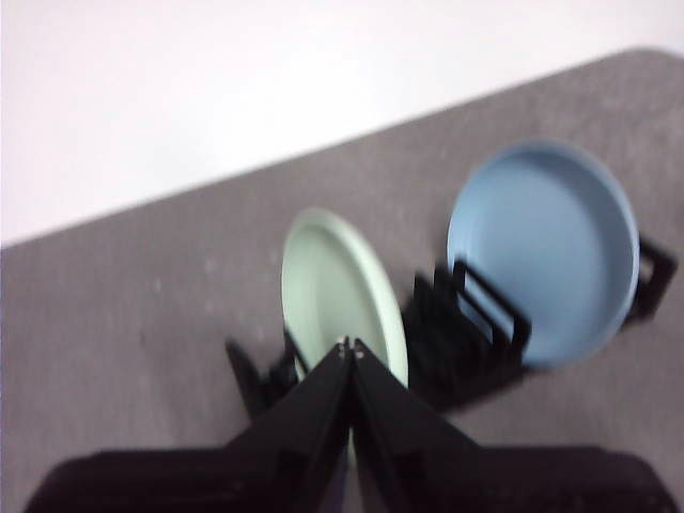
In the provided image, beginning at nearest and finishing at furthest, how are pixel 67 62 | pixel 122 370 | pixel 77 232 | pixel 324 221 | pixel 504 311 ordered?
pixel 324 221 → pixel 504 311 → pixel 122 370 → pixel 67 62 → pixel 77 232

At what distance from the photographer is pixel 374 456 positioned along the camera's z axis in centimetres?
9.0

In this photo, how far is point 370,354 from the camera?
118 millimetres

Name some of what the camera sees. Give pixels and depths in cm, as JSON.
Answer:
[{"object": "blue plate", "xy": [545, 249], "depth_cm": 45.3}, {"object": "green plate", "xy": [340, 294], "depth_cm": 40.8}]

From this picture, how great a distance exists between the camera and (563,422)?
0.426 m

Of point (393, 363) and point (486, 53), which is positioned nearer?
point (393, 363)

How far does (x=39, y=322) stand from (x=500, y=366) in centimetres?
52.7

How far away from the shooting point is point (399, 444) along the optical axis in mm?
79

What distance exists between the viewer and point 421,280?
0.468 meters

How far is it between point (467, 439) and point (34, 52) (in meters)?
0.714

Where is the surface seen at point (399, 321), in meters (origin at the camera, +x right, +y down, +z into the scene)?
(0.032, 0.042, 0.320)

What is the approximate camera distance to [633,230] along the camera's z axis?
38.9 centimetres

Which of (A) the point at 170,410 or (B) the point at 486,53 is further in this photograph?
(B) the point at 486,53

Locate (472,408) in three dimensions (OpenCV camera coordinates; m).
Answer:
(0.112, 0.139, 0.445)

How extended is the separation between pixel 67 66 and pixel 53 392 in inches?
15.84

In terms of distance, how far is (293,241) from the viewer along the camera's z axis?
0.415 m

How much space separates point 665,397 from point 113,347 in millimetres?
555

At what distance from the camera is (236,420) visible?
461 millimetres
